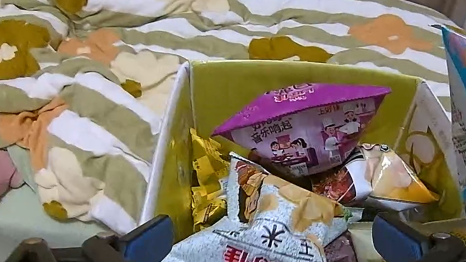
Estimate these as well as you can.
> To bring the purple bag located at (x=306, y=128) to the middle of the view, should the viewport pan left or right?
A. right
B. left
A
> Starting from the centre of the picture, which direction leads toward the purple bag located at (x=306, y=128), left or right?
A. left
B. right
B
